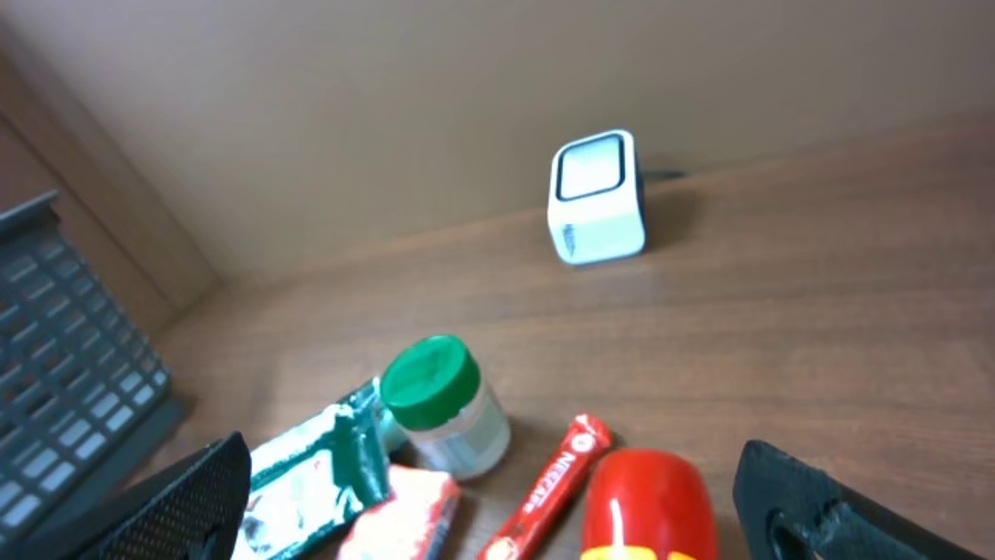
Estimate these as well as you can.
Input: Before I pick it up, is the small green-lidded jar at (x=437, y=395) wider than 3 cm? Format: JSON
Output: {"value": true}
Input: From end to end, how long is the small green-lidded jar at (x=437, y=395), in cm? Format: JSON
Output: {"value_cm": 9.9}
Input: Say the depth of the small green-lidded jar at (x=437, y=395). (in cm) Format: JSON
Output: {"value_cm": 31.1}
